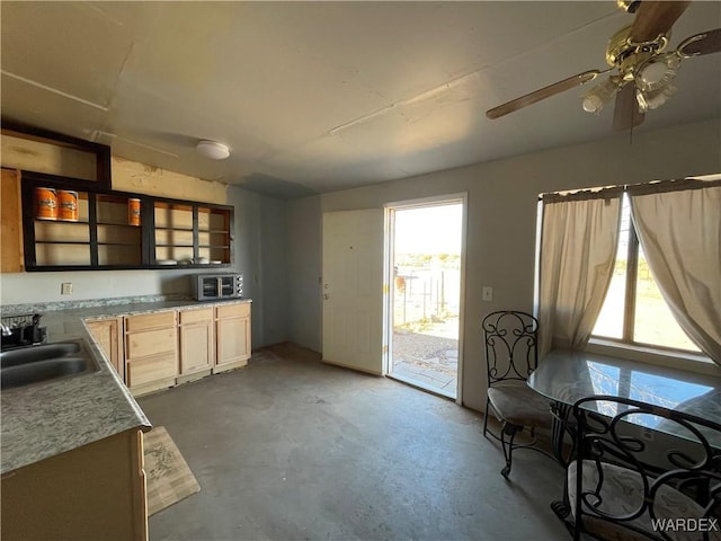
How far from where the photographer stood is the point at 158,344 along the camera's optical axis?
9.86 feet

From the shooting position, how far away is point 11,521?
32.0 inches

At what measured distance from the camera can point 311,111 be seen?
79.0 inches

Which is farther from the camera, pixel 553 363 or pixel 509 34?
pixel 553 363

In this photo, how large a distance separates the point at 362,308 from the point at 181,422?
6.95 ft

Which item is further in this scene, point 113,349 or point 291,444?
point 113,349

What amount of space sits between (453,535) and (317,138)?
283 cm

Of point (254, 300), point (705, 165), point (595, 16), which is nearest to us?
point (595, 16)

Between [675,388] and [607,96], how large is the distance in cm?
162

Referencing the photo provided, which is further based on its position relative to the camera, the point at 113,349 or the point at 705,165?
the point at 113,349

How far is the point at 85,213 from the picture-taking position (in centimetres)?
296

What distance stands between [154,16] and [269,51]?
51 cm

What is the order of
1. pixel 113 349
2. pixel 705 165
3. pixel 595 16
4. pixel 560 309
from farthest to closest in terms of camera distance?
pixel 113 349 > pixel 560 309 > pixel 705 165 > pixel 595 16

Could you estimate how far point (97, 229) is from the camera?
9.70 ft

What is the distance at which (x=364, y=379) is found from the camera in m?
3.46

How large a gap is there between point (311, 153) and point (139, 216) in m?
2.02

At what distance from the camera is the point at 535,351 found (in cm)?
237

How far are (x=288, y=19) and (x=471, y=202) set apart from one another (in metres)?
2.03

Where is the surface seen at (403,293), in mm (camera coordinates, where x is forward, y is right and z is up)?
(6000, 905, -482)

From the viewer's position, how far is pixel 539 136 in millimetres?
2092

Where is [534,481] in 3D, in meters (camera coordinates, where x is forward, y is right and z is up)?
(1.89, 1.15, -1.39)

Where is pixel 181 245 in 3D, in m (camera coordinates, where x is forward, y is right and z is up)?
(3.58, -2.22, 0.32)

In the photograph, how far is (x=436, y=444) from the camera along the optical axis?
2.27m
